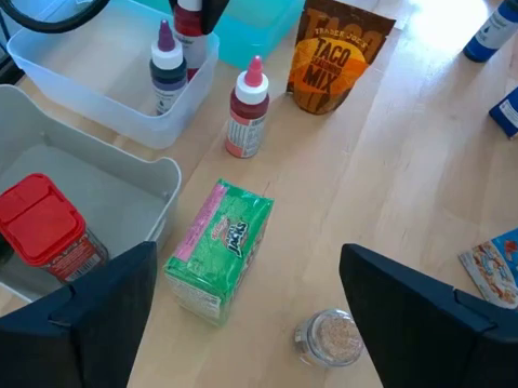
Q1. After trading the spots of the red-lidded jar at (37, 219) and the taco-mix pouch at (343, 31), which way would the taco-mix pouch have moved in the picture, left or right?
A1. Left.

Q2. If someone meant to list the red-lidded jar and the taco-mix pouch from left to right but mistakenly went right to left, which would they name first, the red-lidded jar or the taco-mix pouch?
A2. The taco-mix pouch.

